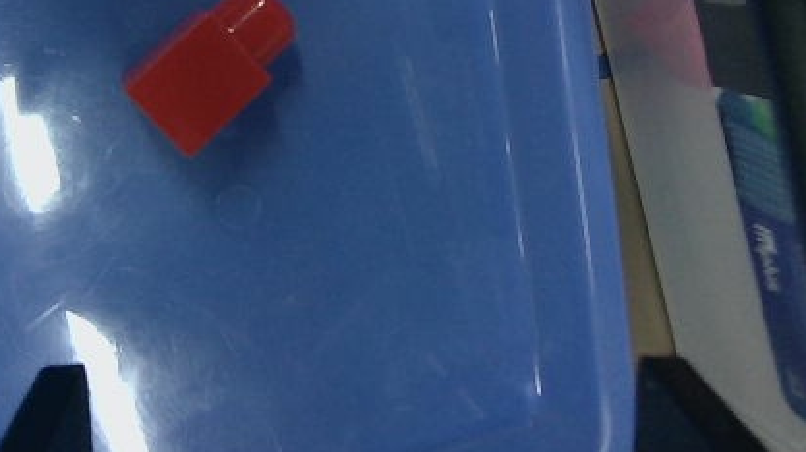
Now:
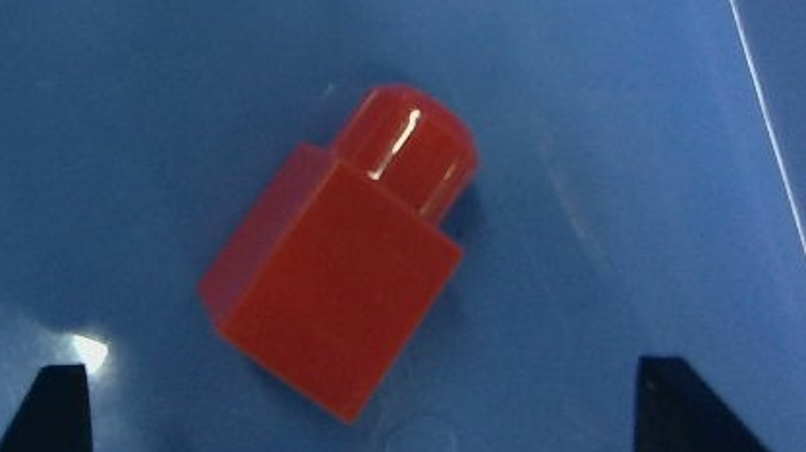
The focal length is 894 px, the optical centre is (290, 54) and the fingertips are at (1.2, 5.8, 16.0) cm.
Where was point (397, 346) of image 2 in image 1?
[223, 120]
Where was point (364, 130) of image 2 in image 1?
[230, 4]
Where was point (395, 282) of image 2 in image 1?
[229, 85]
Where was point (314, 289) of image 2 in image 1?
[183, 76]
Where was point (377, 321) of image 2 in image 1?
[215, 104]
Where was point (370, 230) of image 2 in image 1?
[220, 54]
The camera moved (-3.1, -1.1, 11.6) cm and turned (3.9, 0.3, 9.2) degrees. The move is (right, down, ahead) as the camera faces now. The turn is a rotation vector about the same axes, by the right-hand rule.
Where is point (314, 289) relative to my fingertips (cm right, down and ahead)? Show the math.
In image 1: (183, 76)
Lens distortion: small
Without the rotation = (183, 76) rotated by (-3.9, -0.3, -9.2) degrees = (188, 154)
Parallax in y = 154 - 289 = -135 px
Pixels from centre = 154 - 54 = 100 px
Depth = (focal length × move down - pixels from centre × move ahead) / parallax = (894 × (-1.1) - 100 × 11.6) / (-135) = (-983.4 - 1160) / (-135) = -2143.4 / (-135) = 15.9 cm
Right of the camera = (x - centre x) × depth / focal length = (314 - 290) × 15.9 / 894 = 0.4 cm
Down from the camera = (y - centre y) × depth / focal length = (289 - 54) × 15.9 / 894 = 4.2 cm
From the fingertips = (right, down, depth) - fingertips = (0.4, 4.2, 15.9) - (1.2, 5.8, 16.0) = (-0.8, -1.6, -0.1) cm
Between the fingers? maybe
